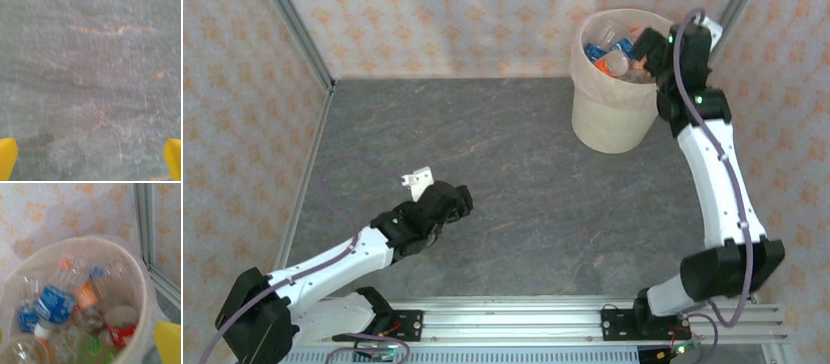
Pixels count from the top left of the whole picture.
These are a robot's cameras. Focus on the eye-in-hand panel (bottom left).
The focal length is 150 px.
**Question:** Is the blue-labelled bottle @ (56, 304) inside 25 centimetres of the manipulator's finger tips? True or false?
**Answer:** true

